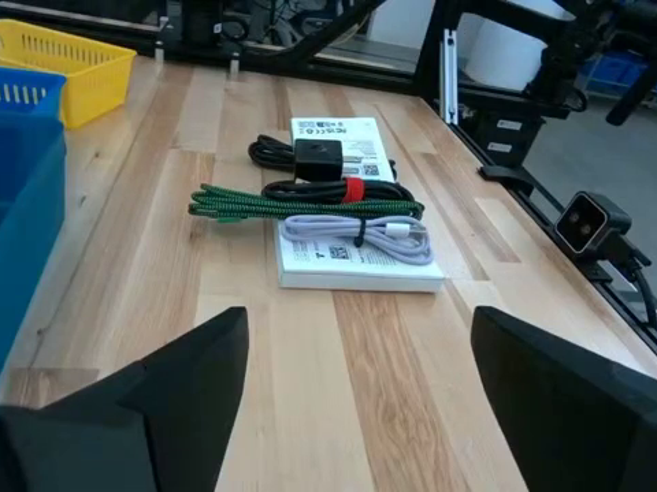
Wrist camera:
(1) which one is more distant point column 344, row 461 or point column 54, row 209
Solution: Point column 54, row 209 lies farther out.
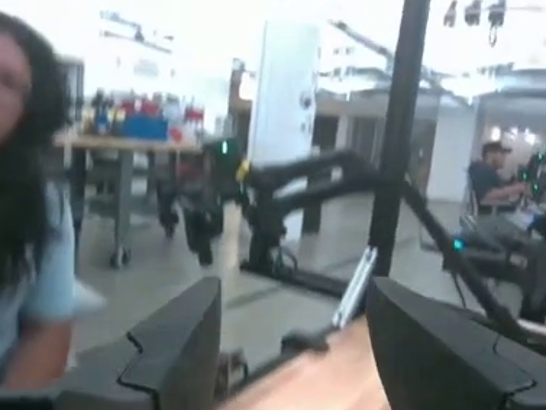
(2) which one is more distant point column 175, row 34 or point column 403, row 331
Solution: Point column 175, row 34 lies farther out.
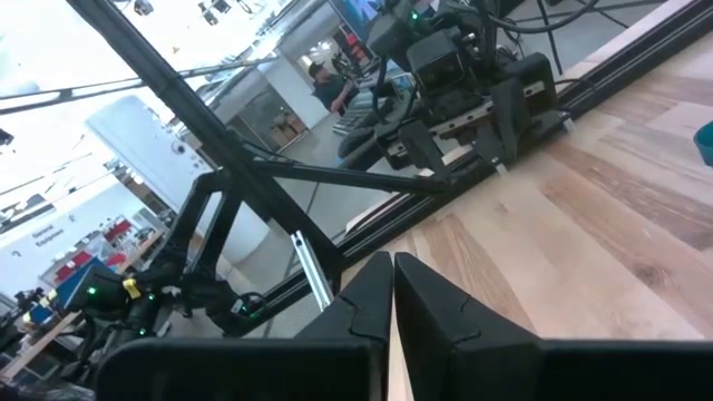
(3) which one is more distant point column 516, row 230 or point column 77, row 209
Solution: Point column 77, row 209 lies farther out.
